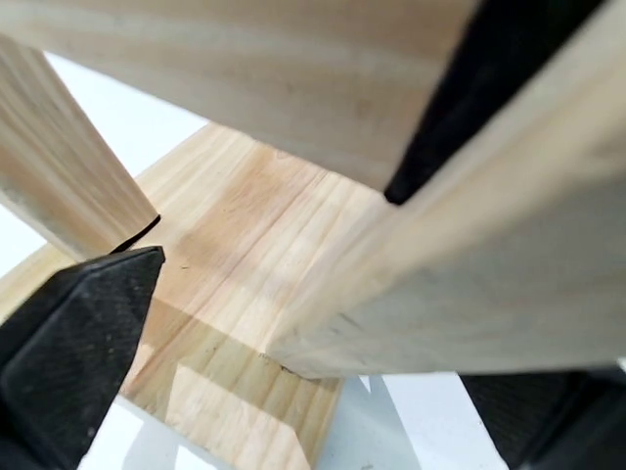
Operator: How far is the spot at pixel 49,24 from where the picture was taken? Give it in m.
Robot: 0.061 m.
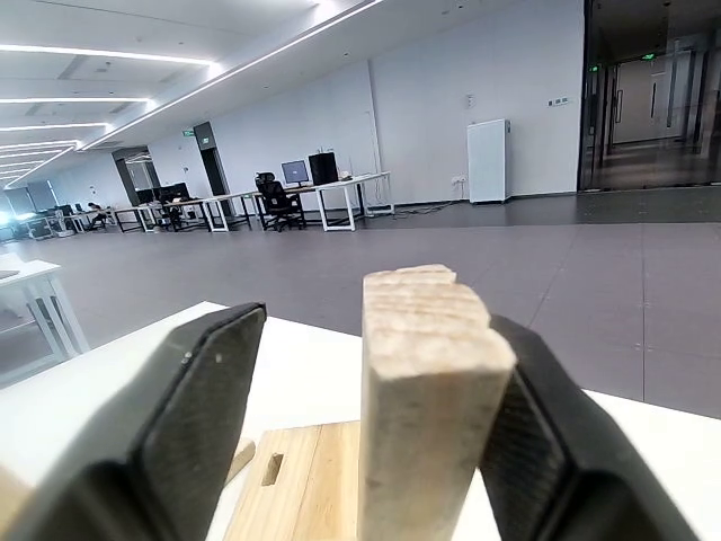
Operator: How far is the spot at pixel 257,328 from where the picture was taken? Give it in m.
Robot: 0.094 m.
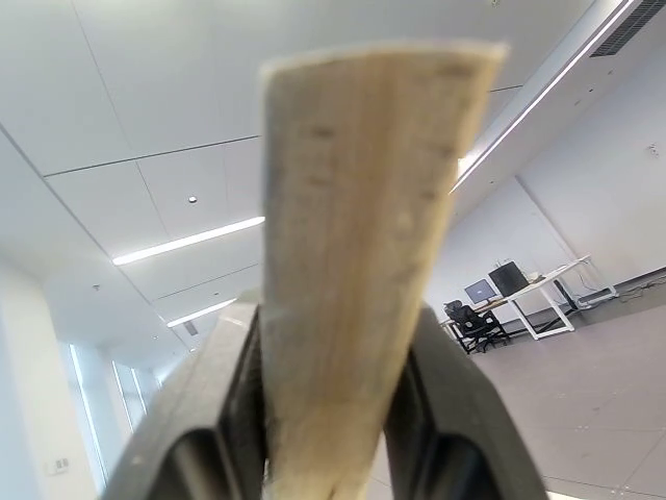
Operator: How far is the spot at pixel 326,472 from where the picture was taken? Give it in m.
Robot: 0.072 m.
